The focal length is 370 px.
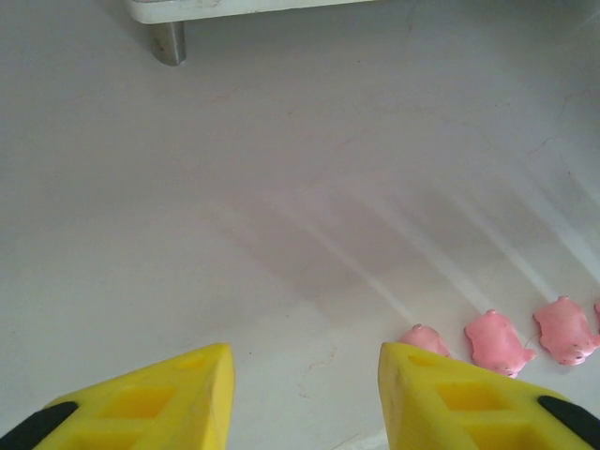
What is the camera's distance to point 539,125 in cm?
32.6

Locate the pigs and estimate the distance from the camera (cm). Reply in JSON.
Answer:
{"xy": [496, 339], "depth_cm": 24.3}

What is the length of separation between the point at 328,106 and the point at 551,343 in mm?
240

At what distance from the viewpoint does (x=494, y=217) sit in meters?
0.292

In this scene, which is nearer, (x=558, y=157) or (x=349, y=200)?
(x=349, y=200)

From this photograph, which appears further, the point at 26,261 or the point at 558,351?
the point at 558,351

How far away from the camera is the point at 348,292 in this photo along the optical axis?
25.1cm

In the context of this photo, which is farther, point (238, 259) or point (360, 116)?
point (360, 116)

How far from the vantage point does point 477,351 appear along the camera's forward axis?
0.252m

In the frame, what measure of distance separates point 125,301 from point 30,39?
0.608 feet

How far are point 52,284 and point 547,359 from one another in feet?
1.120

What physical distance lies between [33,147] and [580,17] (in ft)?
1.646

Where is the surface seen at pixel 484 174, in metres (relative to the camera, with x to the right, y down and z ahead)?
(0.150, -0.041, 0.299)

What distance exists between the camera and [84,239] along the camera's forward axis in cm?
22.1

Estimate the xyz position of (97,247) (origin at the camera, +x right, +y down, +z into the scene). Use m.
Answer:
(-0.123, 0.014, 0.222)

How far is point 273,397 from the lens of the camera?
0.225 m

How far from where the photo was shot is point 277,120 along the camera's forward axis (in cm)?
26.9

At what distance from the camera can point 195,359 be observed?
0.082 meters
